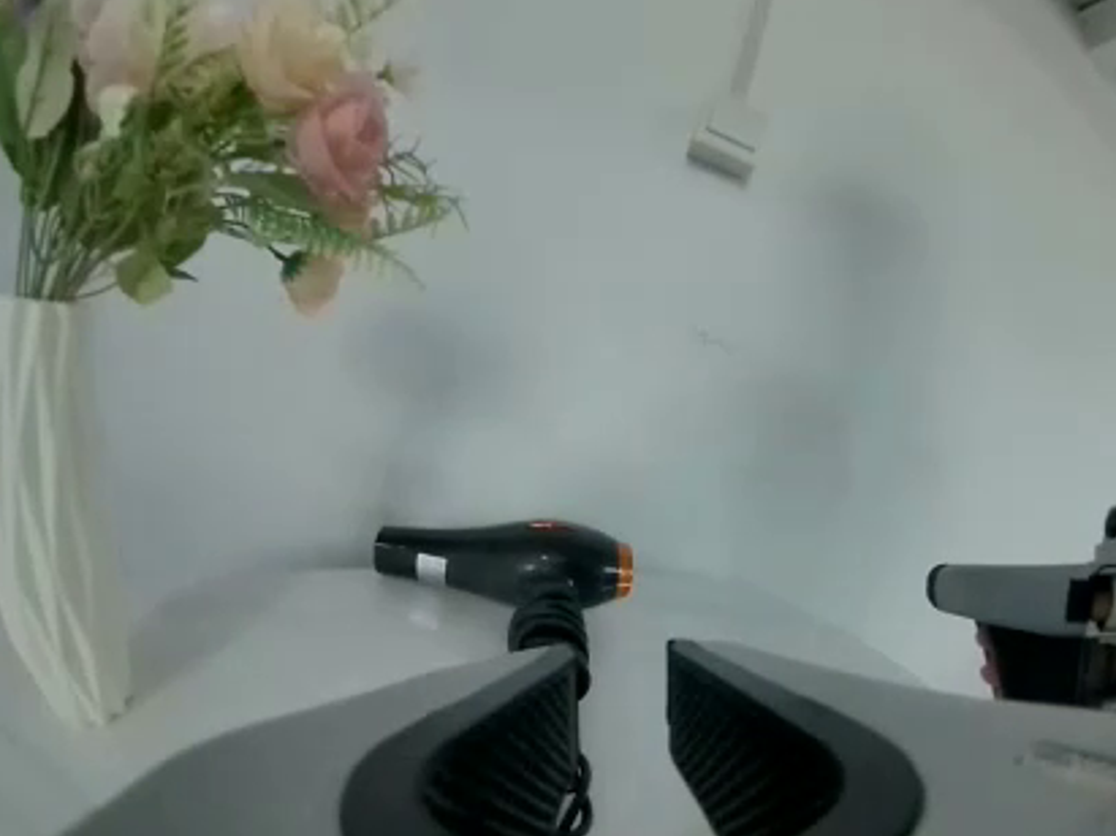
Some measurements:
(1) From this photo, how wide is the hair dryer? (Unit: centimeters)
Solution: Approximately 6.8 centimetres
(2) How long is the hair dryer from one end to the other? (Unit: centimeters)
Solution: Approximately 24.1 centimetres
